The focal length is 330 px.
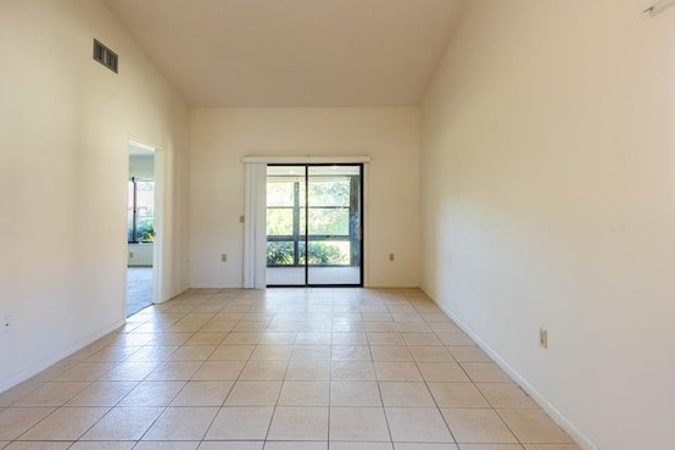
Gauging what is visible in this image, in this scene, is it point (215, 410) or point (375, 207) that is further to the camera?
point (375, 207)

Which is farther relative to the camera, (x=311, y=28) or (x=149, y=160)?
(x=149, y=160)

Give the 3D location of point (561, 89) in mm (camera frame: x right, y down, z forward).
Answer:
(1159, -697, 1701)

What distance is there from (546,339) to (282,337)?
85.7 inches

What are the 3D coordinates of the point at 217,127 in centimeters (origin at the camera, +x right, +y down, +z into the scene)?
(-190, -154, 551)

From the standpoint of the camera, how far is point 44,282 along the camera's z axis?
2.54 metres

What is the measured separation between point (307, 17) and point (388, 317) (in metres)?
3.18

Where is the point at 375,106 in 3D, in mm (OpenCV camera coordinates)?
(627, -1879, 5405)

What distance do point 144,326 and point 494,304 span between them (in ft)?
11.0

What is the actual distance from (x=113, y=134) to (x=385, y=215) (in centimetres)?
364

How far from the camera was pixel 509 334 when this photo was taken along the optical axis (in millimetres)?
2235

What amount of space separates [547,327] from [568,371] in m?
0.25

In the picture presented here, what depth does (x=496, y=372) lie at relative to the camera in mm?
2278

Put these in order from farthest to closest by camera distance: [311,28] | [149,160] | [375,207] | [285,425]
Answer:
[149,160] > [375,207] > [311,28] > [285,425]

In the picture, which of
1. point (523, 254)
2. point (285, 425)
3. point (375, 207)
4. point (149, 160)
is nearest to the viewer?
point (285, 425)

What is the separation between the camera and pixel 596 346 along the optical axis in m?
1.41

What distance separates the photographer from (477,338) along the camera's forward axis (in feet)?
9.28

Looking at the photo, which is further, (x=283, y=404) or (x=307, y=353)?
(x=307, y=353)

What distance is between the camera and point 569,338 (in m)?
1.60

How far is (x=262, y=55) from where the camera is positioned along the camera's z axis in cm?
402

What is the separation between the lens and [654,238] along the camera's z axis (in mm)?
1143

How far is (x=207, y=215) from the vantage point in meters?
5.48

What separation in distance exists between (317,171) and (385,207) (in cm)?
127
